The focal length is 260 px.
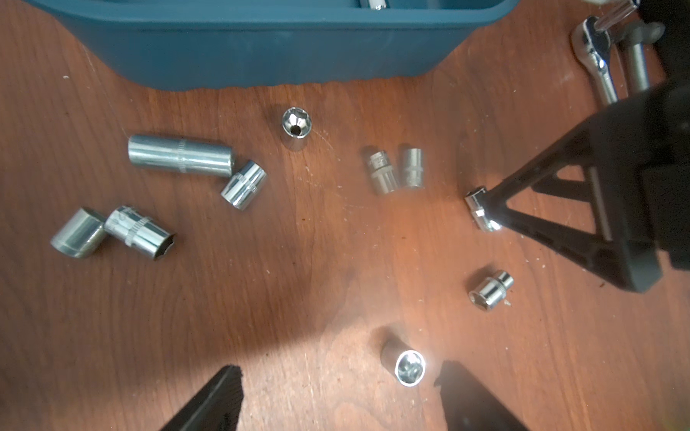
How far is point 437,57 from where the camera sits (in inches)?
6.63

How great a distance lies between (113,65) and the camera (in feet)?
0.399

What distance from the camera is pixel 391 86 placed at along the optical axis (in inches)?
7.49

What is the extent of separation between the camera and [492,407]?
68mm

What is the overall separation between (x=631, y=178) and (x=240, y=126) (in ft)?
0.621

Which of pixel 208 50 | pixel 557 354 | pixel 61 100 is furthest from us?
pixel 557 354

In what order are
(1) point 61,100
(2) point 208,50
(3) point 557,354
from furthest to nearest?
(3) point 557,354
(1) point 61,100
(2) point 208,50

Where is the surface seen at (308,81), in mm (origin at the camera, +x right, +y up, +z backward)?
(-23, 78, -163)

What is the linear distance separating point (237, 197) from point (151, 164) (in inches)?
1.74

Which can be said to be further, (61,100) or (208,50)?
(61,100)

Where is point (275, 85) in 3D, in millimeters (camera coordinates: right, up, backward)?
(-43, 75, -161)

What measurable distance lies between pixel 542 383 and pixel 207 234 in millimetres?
264

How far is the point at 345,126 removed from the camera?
177mm

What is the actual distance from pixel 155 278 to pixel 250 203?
63mm

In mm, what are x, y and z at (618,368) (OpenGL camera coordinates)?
(237, -125, -220)

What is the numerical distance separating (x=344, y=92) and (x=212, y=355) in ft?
0.570

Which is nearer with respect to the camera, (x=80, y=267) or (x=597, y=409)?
(x=80, y=267)

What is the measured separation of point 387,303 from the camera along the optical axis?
0.565 feet

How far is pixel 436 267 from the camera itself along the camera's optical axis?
7.25 inches

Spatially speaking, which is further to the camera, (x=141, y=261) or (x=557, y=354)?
(x=557, y=354)

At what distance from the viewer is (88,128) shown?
0.140 meters

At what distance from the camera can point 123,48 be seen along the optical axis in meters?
0.104

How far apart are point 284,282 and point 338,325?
0.043 m
